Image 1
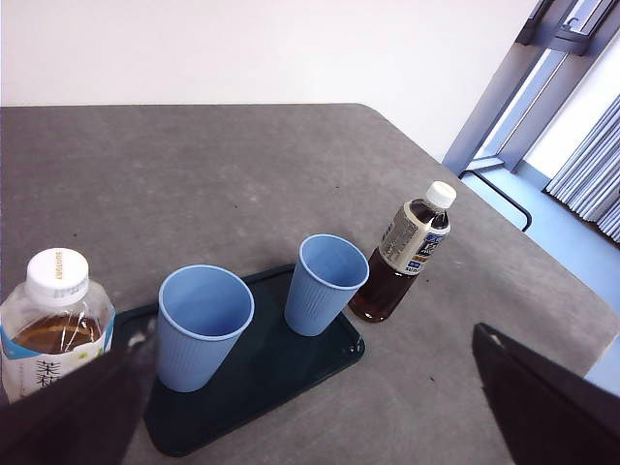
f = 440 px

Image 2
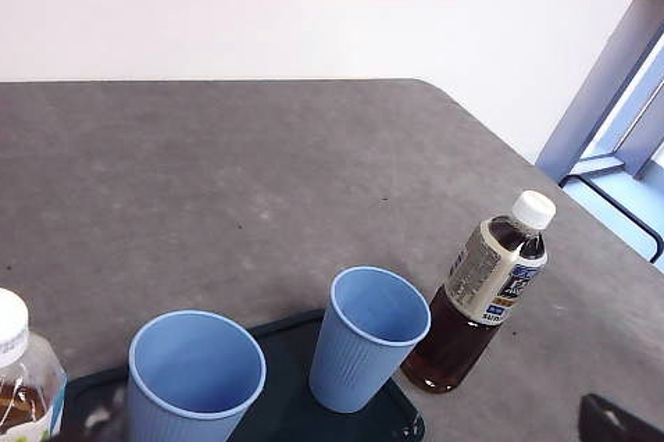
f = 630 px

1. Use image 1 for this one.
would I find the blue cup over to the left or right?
Left
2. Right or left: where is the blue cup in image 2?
Left
